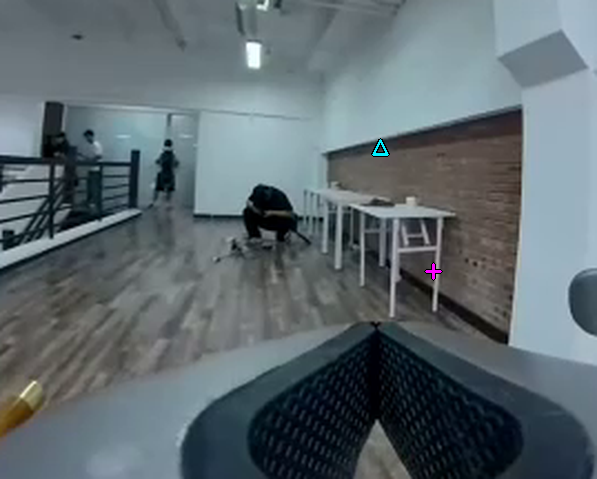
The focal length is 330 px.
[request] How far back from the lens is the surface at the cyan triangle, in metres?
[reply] About 3.76 meters.
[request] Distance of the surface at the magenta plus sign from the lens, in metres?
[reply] About 2.67 meters.
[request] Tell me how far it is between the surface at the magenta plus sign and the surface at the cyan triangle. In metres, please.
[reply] About 1.76 meters.
